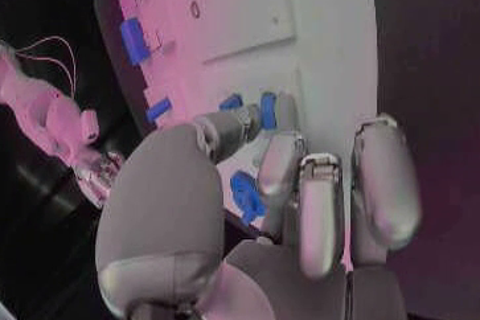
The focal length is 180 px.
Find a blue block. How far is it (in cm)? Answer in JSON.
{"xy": [132, 36], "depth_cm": 22.6}
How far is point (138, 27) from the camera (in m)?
0.230
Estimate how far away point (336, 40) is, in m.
0.097
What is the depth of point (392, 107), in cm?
9.3
